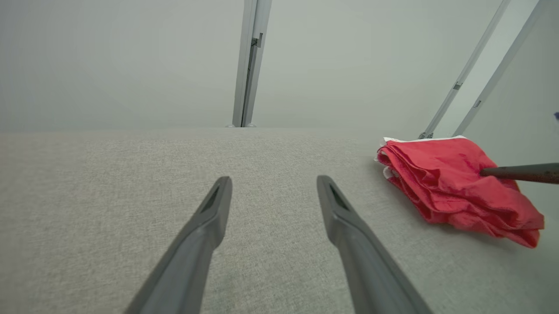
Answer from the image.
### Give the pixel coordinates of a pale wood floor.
I can't answer that: there isn't a pale wood floor in the photo.

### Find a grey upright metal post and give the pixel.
[249, 66]

